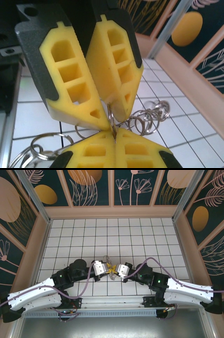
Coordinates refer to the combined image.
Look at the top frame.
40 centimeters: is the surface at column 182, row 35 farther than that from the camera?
yep
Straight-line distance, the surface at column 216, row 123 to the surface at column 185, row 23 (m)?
0.528 meters
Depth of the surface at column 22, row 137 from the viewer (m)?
0.300 meters
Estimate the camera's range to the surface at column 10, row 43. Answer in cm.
9.0 centimeters
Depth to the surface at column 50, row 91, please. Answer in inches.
2.6 inches
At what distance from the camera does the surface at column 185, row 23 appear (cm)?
74.2 centimeters
